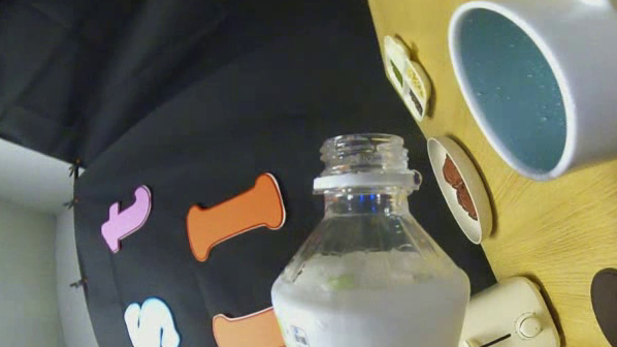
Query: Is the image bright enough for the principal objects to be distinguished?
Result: Yes, the lighting is sufficient to distinguish the principal objects, although the image is somewhat soft.
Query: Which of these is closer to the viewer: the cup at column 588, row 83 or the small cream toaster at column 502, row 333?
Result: cup
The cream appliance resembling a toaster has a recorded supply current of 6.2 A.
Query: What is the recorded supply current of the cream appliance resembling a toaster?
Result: The recorded supply current of the cream appliance is 6.2 A.
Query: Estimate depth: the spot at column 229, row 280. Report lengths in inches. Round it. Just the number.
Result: 30
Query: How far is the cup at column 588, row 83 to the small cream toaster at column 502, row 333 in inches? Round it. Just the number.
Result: 13
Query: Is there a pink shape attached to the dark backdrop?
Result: Yes, a pink shape is attached to the dark backdrop.
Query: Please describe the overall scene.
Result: The view is tilted and shows an open bottle in the foreground, with a dark backdrop bearing colourful cut-out shapes on the left. On the right, a wood-toned surface holds a pale cup with a teal interior, small dishes with contents and a cream appliance resembling a toaster.
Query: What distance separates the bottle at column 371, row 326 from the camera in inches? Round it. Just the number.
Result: 3
